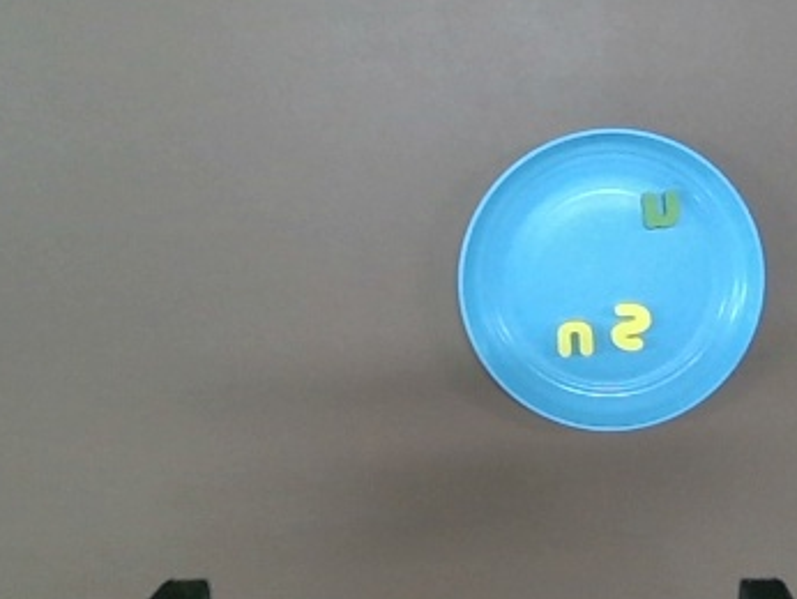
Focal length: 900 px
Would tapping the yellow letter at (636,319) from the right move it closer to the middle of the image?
yes
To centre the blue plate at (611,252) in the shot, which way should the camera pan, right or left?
right
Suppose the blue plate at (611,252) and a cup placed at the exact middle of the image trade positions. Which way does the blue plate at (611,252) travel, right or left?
left
